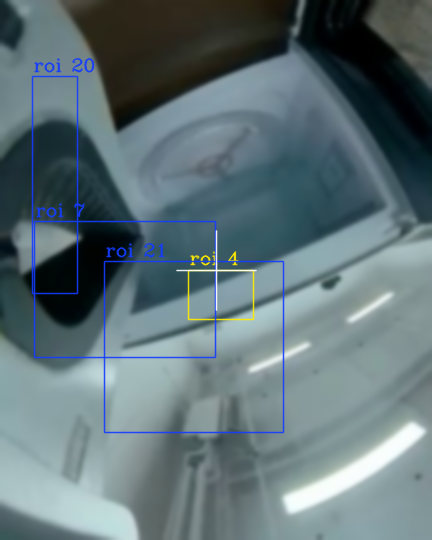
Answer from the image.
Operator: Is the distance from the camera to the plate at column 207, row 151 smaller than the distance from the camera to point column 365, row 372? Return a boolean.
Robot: True
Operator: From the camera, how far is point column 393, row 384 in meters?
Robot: About 2.25 meters.
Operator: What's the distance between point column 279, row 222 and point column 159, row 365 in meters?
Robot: About 3.63 meters.
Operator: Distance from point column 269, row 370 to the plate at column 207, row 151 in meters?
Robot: About 4.82 meters.
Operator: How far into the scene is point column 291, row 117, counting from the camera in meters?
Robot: About 0.22 meters.
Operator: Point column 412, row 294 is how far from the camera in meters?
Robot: About 3.79 meters.
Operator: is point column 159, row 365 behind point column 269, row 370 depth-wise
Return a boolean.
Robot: False
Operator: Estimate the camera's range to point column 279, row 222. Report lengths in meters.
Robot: About 0.40 meters.
